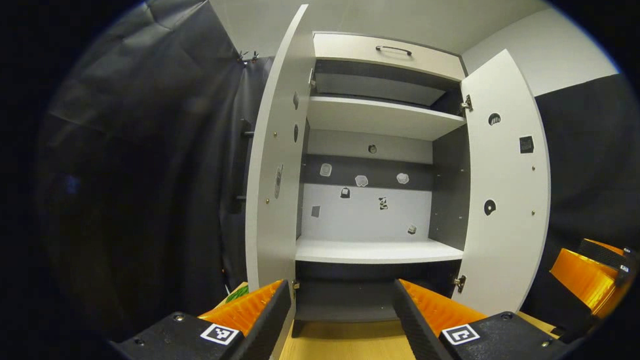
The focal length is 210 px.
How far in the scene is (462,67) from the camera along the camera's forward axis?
467 millimetres

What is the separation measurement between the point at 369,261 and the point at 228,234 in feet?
2.313

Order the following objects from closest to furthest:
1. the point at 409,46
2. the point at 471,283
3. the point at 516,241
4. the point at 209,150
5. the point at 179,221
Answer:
the point at 516,241
the point at 471,283
the point at 409,46
the point at 179,221
the point at 209,150

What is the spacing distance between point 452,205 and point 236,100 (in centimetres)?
108.9

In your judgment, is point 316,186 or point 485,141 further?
point 316,186

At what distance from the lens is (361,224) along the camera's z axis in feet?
2.452

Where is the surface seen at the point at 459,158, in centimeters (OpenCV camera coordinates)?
(42.1, -8.3, 53.4)

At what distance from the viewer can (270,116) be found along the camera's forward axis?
0.251 m

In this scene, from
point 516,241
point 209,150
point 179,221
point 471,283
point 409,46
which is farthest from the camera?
point 209,150

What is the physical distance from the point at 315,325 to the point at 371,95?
0.972 metres

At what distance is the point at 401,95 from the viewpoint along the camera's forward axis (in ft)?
2.272

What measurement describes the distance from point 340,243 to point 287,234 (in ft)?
1.040

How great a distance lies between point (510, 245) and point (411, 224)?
0.470 m

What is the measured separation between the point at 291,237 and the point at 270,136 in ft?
0.812

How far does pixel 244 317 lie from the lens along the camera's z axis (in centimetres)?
8.6

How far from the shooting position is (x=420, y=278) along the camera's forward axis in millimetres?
699

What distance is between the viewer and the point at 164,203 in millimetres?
531

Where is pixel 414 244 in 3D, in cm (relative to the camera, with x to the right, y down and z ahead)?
(31.5, 24.6, 62.3)

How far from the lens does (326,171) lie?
753mm

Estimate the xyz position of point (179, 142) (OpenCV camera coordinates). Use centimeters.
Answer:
(-47.9, -15.0, 58.7)

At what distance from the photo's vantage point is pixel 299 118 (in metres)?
0.415

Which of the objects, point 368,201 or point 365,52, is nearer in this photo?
point 365,52

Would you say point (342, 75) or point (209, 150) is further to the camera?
point (209, 150)
